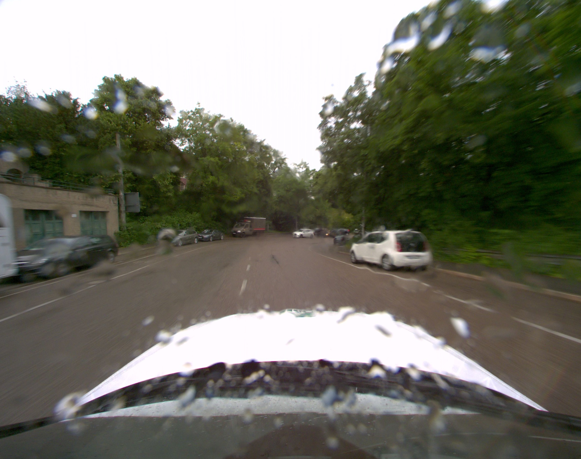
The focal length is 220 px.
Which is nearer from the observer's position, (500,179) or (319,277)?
(319,277)

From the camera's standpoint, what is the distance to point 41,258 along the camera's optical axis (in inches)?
295

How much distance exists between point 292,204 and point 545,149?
39730mm

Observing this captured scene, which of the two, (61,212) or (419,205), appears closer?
(419,205)

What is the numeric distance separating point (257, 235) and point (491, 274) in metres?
31.2

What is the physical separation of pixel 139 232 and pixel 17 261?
14.6 meters

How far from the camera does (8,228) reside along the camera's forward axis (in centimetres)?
599

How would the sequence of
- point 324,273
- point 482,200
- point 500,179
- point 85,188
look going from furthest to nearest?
point 85,188
point 482,200
point 500,179
point 324,273

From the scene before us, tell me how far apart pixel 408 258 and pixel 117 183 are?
22.8m

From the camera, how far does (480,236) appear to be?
371 inches

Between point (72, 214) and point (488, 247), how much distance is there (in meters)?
22.5

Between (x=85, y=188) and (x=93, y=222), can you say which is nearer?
(x=93, y=222)

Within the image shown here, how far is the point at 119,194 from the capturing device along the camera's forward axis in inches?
721

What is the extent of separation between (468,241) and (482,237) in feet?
2.75

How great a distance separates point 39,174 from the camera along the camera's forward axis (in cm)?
1785

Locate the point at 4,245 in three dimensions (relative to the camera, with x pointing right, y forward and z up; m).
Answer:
(-7.91, 5.92, -0.46)

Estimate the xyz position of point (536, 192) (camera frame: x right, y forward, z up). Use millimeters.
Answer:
(8926, 8023, 1284)

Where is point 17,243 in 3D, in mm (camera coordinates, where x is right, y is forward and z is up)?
(-7915, 6211, -442)

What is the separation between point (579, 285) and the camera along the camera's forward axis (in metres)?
4.72

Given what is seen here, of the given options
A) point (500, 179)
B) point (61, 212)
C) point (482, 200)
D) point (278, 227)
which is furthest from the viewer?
point (278, 227)

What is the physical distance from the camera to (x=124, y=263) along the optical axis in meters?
10.6

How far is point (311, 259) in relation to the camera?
11119 mm

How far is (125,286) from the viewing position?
6.32 metres
